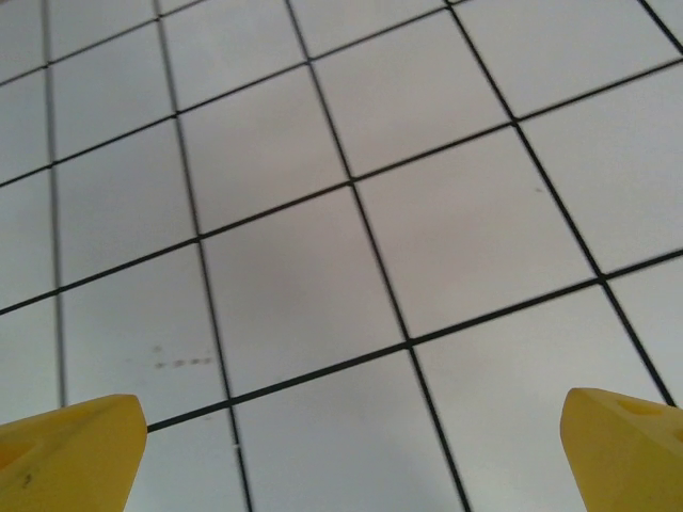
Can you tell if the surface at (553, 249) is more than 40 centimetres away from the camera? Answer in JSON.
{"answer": false}
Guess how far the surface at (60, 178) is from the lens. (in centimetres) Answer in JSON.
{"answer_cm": 29.7}
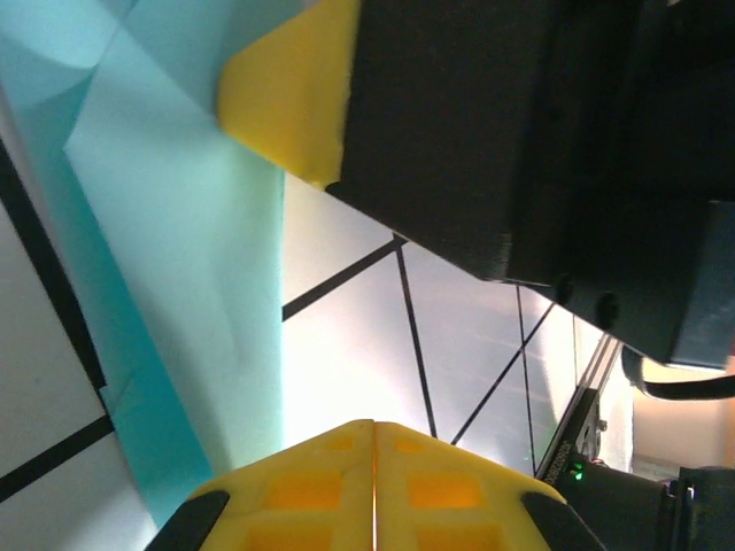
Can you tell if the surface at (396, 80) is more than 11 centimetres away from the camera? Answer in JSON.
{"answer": false}
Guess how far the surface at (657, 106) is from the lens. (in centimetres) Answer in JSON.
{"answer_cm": 7.4}
